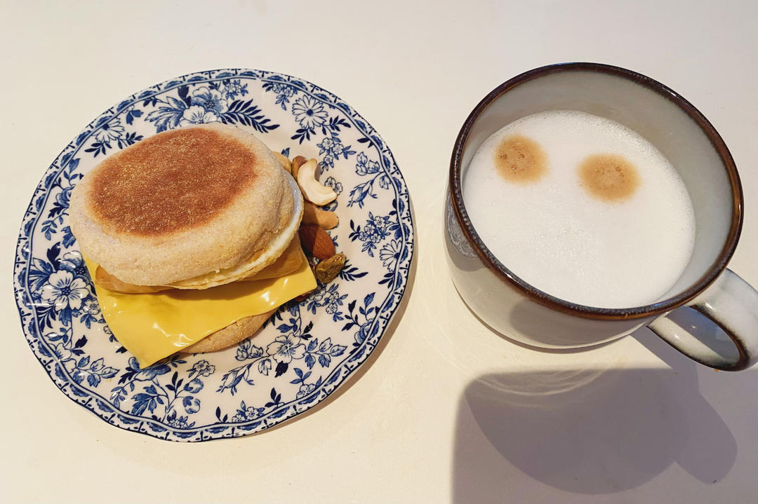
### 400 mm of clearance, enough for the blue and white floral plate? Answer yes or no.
Yes.

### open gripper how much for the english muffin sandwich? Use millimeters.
Approx. 95 mm.

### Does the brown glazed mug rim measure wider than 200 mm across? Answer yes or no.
No.

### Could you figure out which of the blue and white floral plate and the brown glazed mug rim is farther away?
The blue and white floral plate.

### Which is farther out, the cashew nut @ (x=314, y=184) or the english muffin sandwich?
The cashew nut.

